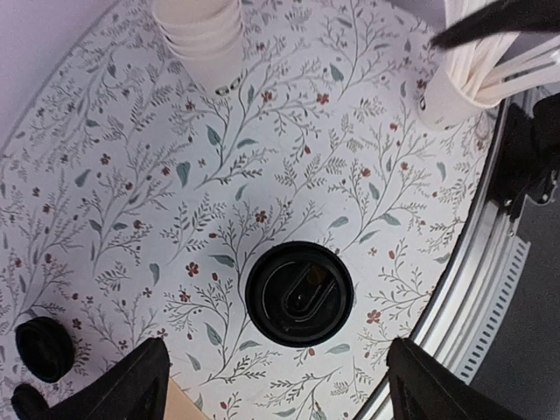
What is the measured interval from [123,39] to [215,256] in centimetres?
39.6

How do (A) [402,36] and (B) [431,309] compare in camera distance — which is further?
(A) [402,36]

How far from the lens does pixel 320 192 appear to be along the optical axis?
0.361 metres

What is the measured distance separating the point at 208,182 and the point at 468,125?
389 mm

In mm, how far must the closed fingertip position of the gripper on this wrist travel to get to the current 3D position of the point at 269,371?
273

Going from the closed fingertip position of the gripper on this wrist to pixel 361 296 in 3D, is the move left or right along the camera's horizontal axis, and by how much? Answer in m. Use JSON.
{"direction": "right", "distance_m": 0.101}

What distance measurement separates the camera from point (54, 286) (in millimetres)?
337

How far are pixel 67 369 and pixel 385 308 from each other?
1.416 feet

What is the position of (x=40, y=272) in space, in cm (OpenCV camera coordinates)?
(-35.2, 9.9, 34.0)

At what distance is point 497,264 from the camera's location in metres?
0.342

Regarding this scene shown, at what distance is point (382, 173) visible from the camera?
36.6 centimetres

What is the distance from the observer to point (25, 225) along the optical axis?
1.154 feet

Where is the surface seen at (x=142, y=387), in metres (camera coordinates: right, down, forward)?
(-0.041, 0.055, 0.073)

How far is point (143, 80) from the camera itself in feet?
1.284

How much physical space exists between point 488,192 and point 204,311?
16.64 inches

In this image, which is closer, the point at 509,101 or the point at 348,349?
the point at 348,349

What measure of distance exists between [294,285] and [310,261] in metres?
0.023

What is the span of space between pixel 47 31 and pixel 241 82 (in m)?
0.378

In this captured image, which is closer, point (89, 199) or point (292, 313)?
point (292, 313)

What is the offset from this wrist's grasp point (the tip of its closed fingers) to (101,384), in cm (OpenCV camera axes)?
(-4.7, -0.5, -3.4)

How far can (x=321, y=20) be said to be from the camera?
0.412 m

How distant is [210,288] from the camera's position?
341 millimetres

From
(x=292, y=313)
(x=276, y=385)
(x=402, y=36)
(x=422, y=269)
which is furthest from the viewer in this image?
(x=402, y=36)

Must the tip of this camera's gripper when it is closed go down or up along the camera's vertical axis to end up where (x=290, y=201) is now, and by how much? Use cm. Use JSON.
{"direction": "up", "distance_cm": 5.7}

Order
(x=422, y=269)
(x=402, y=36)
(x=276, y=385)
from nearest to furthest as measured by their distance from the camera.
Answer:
1. (x=276, y=385)
2. (x=422, y=269)
3. (x=402, y=36)

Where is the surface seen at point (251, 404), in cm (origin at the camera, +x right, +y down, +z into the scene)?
(-3.2, 24.7, 31.4)

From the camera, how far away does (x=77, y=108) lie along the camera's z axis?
15.15 inches
